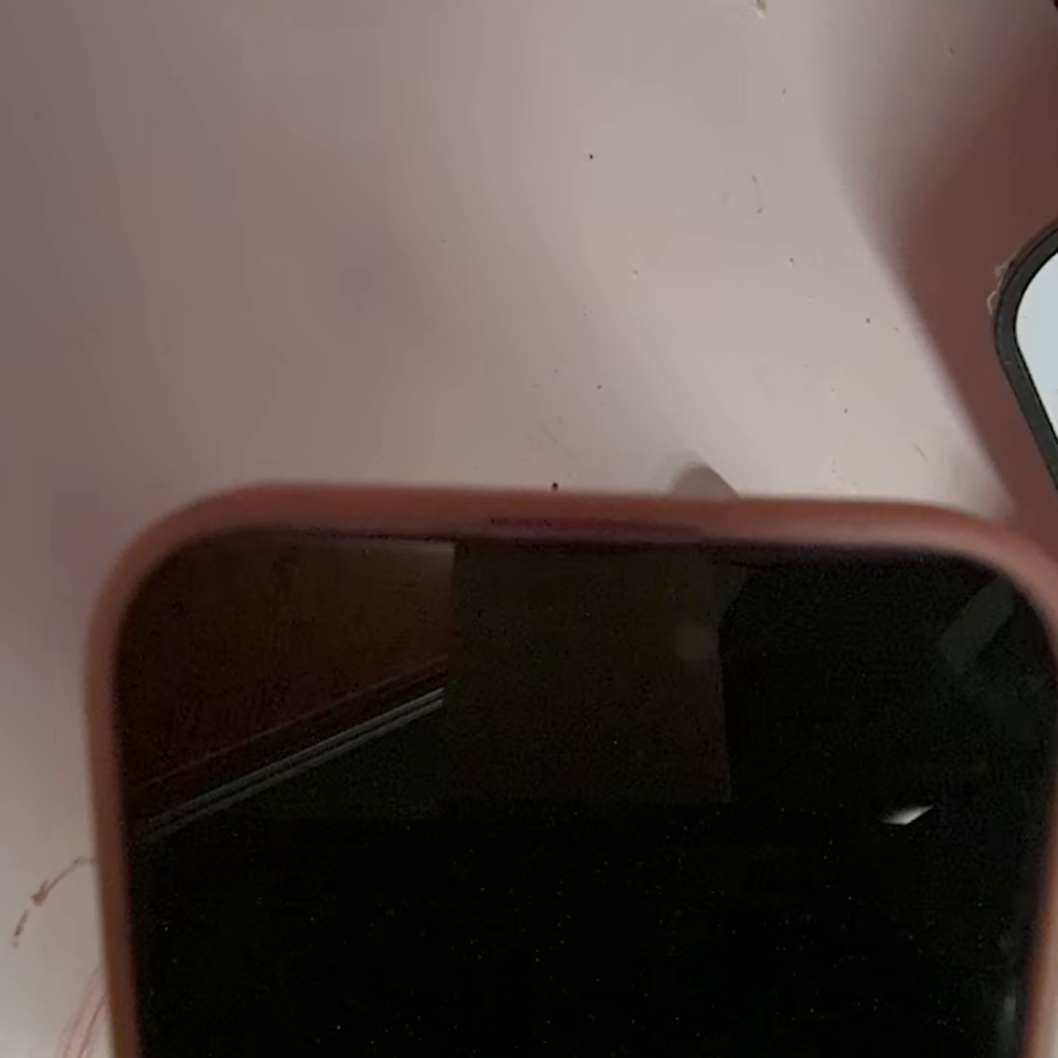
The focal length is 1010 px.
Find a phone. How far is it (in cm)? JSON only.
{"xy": [585, 833], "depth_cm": 7.8}
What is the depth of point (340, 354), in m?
0.20
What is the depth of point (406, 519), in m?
0.07
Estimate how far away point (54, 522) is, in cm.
17.0
